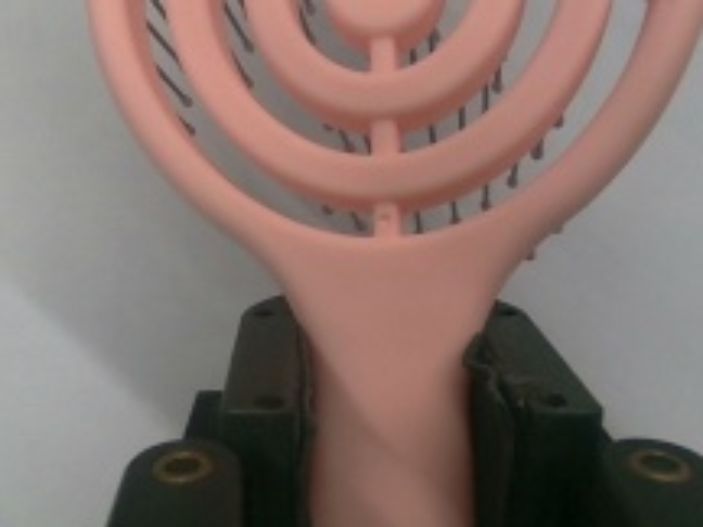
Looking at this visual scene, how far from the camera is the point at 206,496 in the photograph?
6.2cm

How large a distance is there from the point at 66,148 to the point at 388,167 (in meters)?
0.085

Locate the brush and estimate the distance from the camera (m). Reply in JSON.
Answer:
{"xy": [395, 161], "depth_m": 0.087}

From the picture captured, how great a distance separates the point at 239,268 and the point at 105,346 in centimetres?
2.9

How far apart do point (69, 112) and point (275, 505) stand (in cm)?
10.6

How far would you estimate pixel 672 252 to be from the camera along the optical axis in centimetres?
14.9

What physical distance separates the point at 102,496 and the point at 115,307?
3.5 cm

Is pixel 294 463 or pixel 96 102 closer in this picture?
pixel 294 463

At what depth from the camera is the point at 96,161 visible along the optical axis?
0.468 ft

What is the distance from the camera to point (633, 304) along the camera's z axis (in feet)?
0.474

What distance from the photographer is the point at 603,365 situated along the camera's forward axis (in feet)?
0.457

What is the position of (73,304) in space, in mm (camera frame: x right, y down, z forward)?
(-53, 8, 132)

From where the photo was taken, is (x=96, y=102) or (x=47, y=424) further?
(x=96, y=102)

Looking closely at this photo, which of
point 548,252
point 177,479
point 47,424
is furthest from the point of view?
point 548,252

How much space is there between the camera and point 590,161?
0.083 metres

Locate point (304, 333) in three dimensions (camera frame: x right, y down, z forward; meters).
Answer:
(-0.006, 0.009, 0.091)

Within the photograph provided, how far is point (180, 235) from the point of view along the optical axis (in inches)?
5.47

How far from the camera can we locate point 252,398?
0.242 feet
